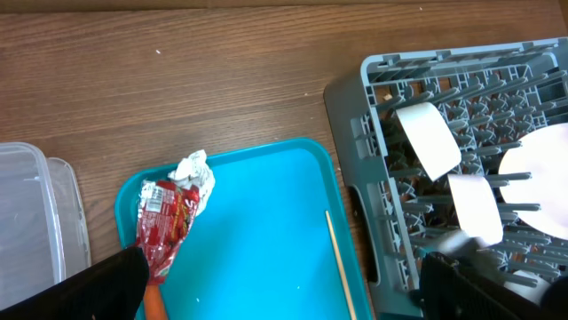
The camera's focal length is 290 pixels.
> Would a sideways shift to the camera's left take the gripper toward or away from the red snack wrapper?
Toward
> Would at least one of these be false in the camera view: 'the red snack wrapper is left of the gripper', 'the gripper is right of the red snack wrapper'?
No
